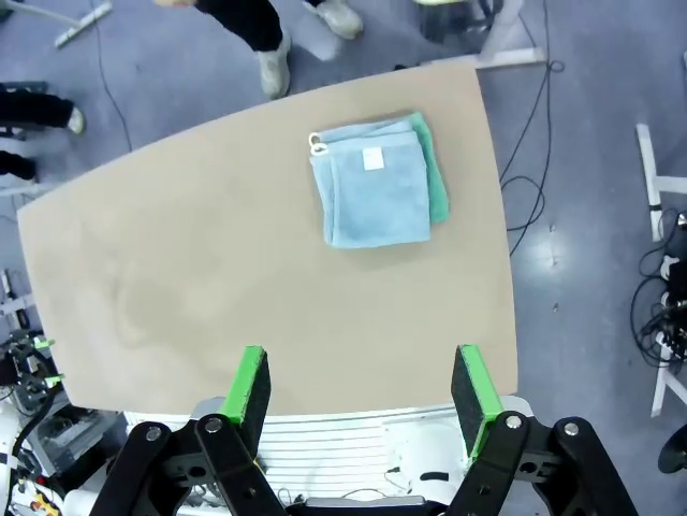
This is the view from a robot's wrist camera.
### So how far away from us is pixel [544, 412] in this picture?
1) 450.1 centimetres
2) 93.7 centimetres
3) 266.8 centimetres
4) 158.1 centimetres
4

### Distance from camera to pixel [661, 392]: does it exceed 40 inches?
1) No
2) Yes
2

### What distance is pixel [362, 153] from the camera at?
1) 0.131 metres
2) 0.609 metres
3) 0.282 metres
2

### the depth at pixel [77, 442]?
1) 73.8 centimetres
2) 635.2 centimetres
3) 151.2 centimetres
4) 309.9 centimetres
3

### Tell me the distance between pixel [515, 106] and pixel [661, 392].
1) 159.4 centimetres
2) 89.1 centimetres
1

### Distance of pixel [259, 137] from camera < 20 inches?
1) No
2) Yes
1

